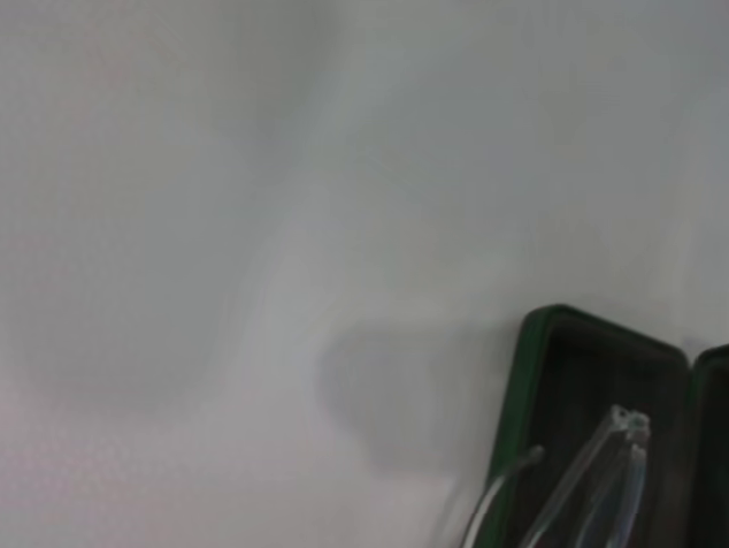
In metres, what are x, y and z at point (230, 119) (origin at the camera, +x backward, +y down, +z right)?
(-0.222, -0.049, -0.042)

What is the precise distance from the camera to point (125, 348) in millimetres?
201

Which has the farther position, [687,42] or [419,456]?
[687,42]

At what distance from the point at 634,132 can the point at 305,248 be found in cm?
14.6

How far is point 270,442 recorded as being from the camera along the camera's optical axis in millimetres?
210

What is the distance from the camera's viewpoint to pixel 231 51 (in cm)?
22.6

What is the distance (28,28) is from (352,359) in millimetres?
138

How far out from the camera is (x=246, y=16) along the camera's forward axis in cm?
22.9

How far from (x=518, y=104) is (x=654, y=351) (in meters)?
0.102

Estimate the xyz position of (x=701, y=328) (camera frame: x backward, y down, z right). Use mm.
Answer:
(-275, 22, 133)

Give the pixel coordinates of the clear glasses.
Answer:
[630,487]

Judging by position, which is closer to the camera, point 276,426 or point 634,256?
point 276,426

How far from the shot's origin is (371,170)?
0.236 metres

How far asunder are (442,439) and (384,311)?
0.046m

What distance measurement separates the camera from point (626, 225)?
27.0 cm

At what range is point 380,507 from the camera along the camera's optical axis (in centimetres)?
21.9

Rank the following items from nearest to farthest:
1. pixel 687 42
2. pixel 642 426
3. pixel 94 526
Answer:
pixel 94 526 < pixel 642 426 < pixel 687 42

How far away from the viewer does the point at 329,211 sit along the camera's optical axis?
0.228 m
